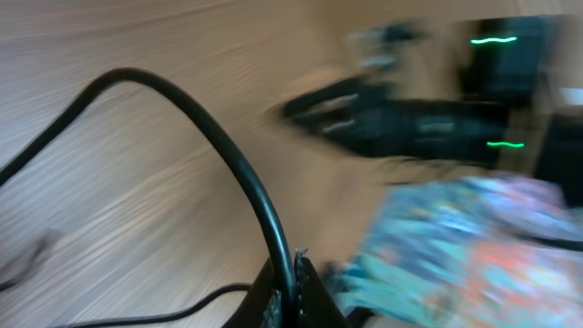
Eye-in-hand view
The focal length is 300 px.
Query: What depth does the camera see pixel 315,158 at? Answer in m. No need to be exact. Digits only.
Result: 0.69
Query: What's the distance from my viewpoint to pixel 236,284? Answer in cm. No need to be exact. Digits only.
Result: 49
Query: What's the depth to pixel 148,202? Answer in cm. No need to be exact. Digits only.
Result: 42
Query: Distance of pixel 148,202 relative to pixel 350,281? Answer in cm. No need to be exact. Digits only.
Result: 47
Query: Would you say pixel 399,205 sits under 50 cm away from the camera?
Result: No.
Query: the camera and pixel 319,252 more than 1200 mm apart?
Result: No.
